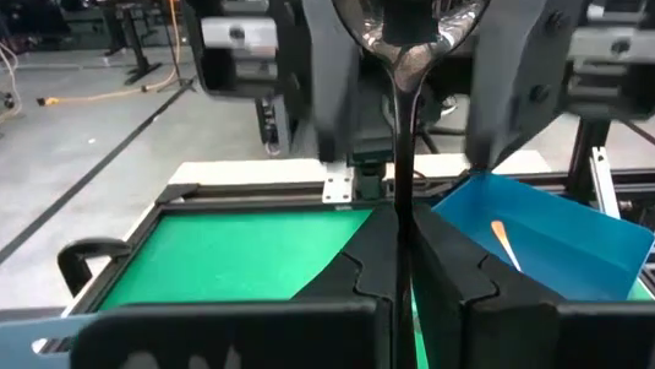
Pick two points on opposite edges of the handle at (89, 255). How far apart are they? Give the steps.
True span ≈ 8.3 cm
Edge pixels: (63, 276), (112, 238)
Span in pixels = √((112 − 63)² + (276 − 238)²) = 62 px
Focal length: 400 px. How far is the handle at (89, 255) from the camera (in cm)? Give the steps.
Distance from the camera = focal length × true span / span in pixels = 400 × 8.3 / 62 = 53.5 cm
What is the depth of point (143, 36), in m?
4.523
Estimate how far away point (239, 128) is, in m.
2.919
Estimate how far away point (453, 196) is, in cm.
60.0
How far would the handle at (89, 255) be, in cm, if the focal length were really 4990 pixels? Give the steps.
Distance from the camera = focal length × true span / span in pixels = 4990 × 8.3 / 62 = 668.0 cm
